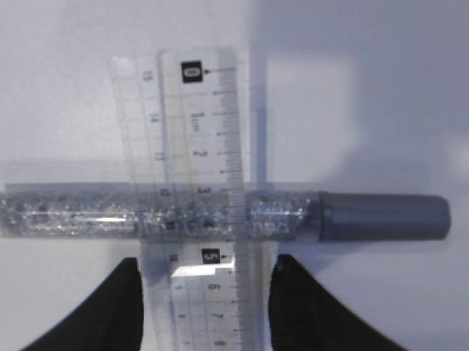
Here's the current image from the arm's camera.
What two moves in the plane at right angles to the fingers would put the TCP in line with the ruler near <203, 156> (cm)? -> Left: 0.0 cm, then up: 3.2 cm
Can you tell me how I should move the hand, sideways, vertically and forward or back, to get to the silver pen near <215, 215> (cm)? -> Right: 0.3 cm, then up: 1.7 cm, then forward: 0.2 cm
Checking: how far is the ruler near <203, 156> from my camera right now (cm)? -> 11.7 cm
